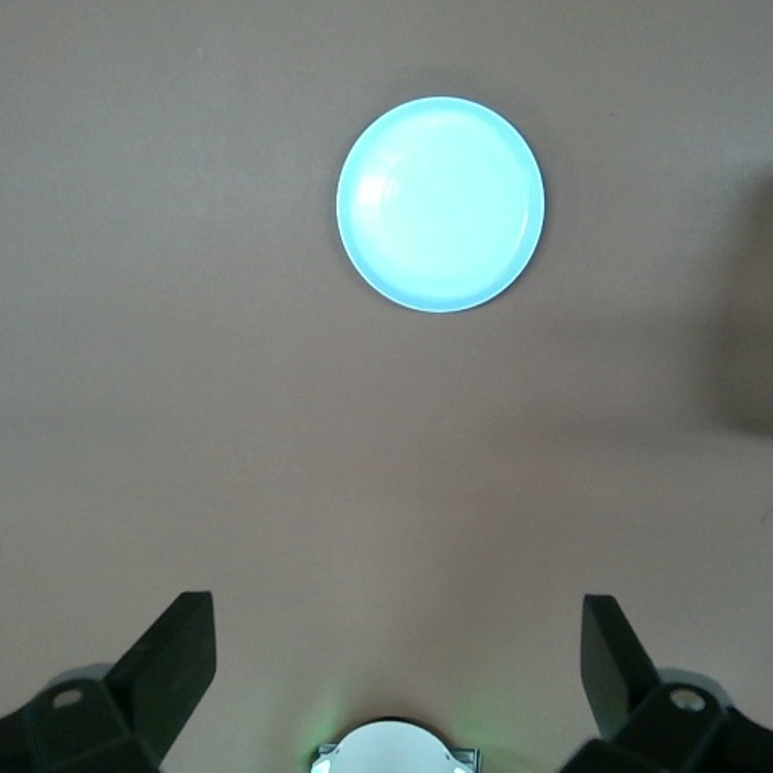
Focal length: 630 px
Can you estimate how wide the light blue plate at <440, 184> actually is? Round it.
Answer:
Around 7 in, I'd say.
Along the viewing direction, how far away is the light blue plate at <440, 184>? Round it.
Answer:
22 in, roughly.
